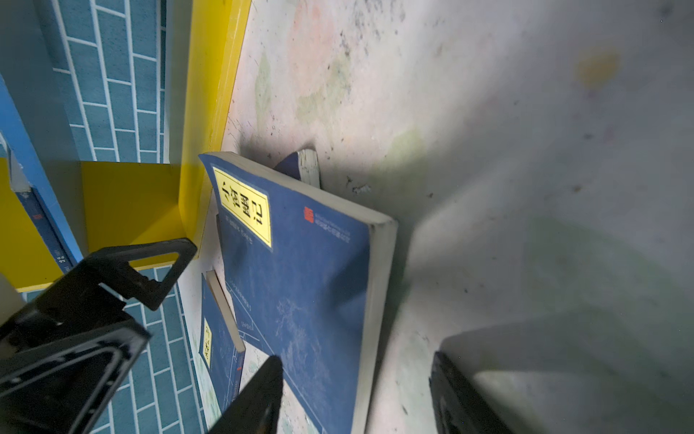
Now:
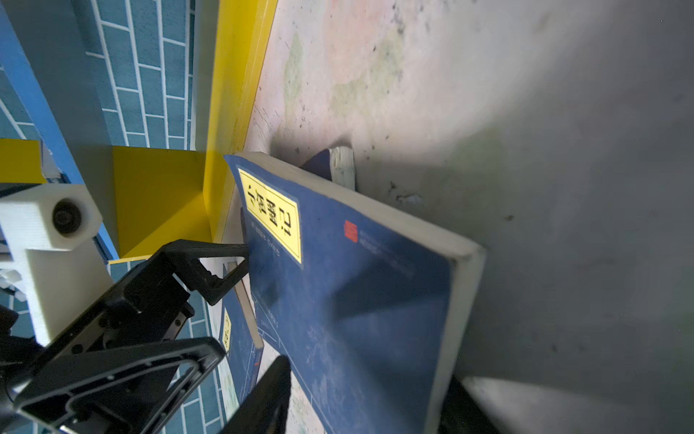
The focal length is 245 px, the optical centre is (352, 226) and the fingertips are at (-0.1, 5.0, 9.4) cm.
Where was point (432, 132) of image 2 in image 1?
[374, 134]
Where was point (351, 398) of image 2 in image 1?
[311, 353]
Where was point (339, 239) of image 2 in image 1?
[301, 222]
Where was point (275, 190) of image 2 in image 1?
[248, 185]
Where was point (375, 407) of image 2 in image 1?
[329, 352]
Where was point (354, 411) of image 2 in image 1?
[313, 364]
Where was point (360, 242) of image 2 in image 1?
[315, 222]
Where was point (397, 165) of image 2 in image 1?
[351, 162]
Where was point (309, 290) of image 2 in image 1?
[277, 269]
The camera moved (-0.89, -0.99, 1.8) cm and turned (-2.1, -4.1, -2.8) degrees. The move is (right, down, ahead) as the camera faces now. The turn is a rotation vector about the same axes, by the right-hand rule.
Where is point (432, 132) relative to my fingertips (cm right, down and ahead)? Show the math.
In image 1: (374, 134)
Lens distortion: small
Without the rotation = (374, 134) rotated by (2.1, 4.1, 2.8) degrees = (397, 124)
Parallax in x = 397 − 432 = -35 px
Pixels from centre = 397 − 352 = 45 px
Depth = (focal length × move right − pixels from centre × move ahead) / parallax = (245 × (-0.89) − 45 × 1.8) / (-35) = (-218.05 − 81) / (-35) = -299.05 / (-35) = 8.5 cm
Right of the camera ≈ 2.8 cm
Down from the camera ≈ -3.1 cm
Offset = (right, down, depth) − fingertips = (2.8, -3.1, 8.5) − (-0.1, 5.0, 9.4) = (2.9, -8.1, -0.9) cm
Would closing now pinch that exact spot? no
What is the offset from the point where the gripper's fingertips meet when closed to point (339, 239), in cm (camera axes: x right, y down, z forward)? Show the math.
In image 1: (301, 222)
Lens distortion: small, but non-square pixels can throw off triangulation
Depth ≈ 8.4 cm
Right of the camera = (x − centre x) × depth / focal length = (339 − 352) × 8.4 / 245 = -0.4 cm
Down from the camera = (y − centre y) × depth / focal length = (239 − 226) × 8.4 / 245 = 0.4 cm
Offset = (right, down, depth) − fingertips = (-0.4, 0.4, 8.4) − (-0.1, 5.0, 9.4) = (-0.3, -4.6, -1.0) cm
Would closing now pinch that exact spot? no
